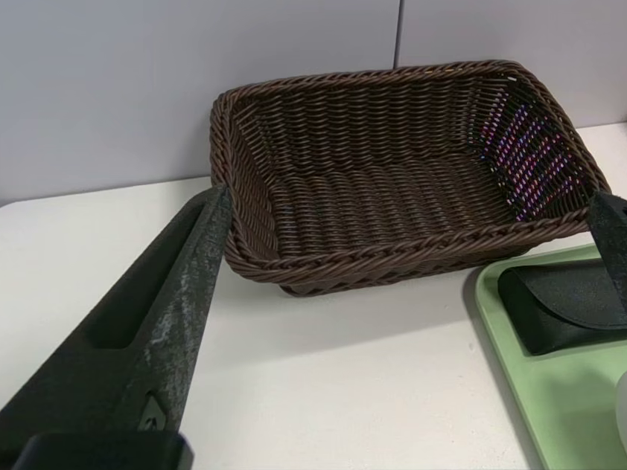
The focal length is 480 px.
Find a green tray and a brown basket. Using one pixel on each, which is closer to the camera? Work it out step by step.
Green tray: at (561, 381), depth ≈ 37.4 cm
Brown basket: at (403, 172), depth ≈ 49.4 cm
Comparison: 37.4 < 49.4
Answer: green tray
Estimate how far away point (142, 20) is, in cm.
36.0
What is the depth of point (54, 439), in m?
0.061
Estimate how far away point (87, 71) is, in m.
0.380
